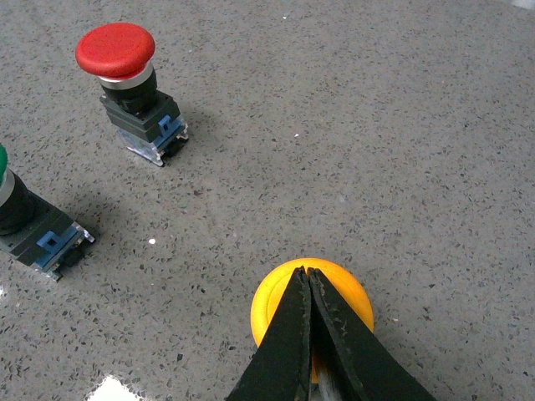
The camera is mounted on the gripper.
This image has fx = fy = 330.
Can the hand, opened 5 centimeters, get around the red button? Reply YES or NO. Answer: YES
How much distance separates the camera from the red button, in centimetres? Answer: 16.1 centimeters
